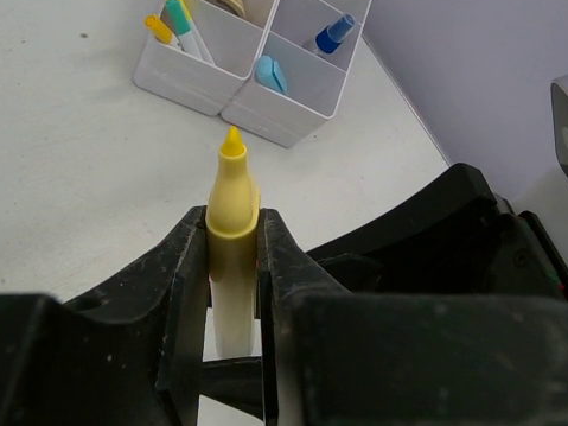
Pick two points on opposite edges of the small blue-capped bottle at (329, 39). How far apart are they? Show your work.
True size ≈ 5.1 cm
Edges: (312, 53), (353, 21)
Size in pixels = √((353 - 312)² + (53 - 21)²) = 52 px
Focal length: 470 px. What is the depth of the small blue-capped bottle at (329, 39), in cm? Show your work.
Distance from the camera = focal length · true size / size in pixels = 470 · 5.1 / 52 = 46.1 cm
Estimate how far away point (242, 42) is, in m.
0.44
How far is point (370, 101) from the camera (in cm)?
61.7
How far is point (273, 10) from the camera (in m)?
0.43
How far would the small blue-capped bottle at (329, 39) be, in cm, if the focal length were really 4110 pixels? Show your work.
Distance from the camera = focal length · true size / size in pixels = 4110 · 5.1 / 52 = 403.1 cm
